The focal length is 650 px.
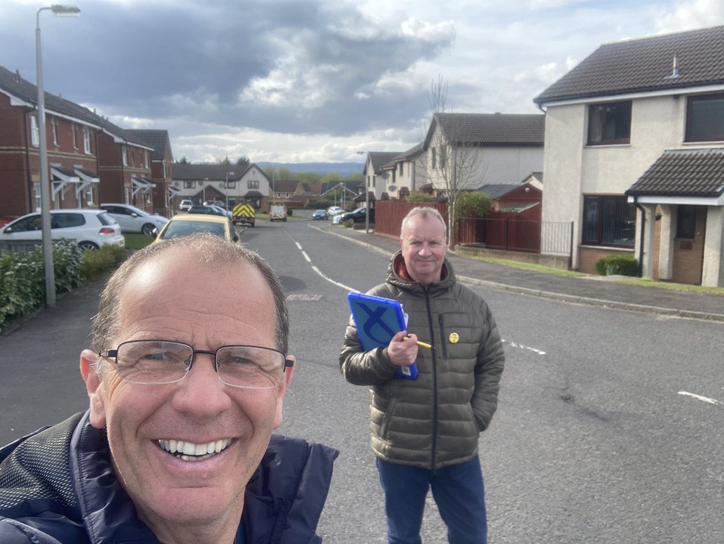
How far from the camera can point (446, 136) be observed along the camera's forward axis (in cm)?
2928

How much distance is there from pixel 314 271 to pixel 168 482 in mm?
17734

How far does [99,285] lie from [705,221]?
52.7 ft

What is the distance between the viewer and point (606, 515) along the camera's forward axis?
4234mm

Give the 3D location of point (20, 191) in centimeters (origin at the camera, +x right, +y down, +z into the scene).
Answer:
(-1468, -345, 2789)

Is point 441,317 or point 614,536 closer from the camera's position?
point 441,317

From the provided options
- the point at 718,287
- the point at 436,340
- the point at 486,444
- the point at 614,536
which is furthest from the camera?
the point at 718,287

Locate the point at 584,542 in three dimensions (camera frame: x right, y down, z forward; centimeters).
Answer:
(134, 163, 391)

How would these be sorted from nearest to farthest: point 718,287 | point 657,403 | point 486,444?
1. point 486,444
2. point 657,403
3. point 718,287

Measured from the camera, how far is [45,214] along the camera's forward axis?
12.4m

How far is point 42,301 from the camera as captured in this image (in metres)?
12.5

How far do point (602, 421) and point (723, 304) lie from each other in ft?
26.9

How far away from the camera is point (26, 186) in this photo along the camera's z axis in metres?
27.9

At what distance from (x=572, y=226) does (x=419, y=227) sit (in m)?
19.3

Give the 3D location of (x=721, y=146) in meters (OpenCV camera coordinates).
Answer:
(10.18, -3.55, 18.38)

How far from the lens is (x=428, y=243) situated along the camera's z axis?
335 cm

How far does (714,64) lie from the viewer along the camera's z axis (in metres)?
19.1

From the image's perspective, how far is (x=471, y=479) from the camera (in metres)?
3.16

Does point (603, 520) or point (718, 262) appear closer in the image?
point (603, 520)

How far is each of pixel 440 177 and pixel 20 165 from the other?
931 inches

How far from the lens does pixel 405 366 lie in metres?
3.17

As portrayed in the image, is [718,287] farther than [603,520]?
Yes

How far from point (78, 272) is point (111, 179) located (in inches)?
1340
